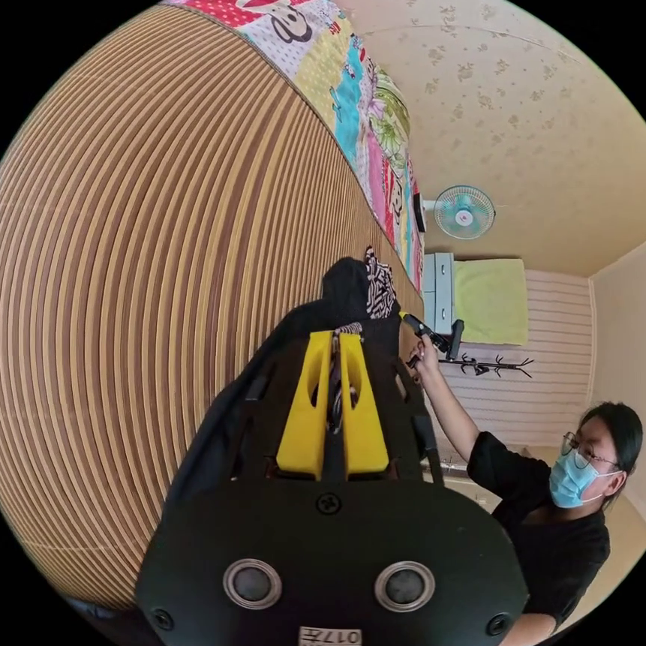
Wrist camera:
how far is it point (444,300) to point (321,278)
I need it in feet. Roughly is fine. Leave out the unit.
7
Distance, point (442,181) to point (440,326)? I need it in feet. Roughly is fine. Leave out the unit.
5
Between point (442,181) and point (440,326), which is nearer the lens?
point (442,181)
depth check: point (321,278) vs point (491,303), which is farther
point (491,303)
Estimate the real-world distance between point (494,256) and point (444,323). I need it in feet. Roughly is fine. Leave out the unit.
4
